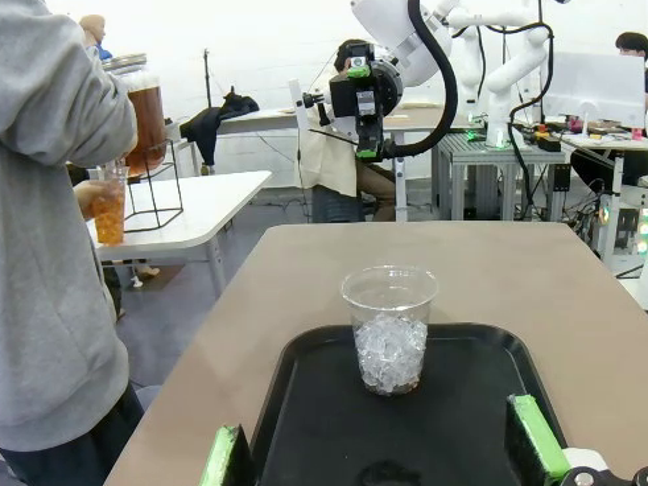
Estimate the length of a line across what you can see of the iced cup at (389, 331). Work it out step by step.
True size ≈ 12.5 cm
Edge pixels: (389, 266), (389, 394)
Size in pixels = 394 - 266 = 128 px
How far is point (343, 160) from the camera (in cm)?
225.5
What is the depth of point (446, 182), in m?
2.603
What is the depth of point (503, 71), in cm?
212.0
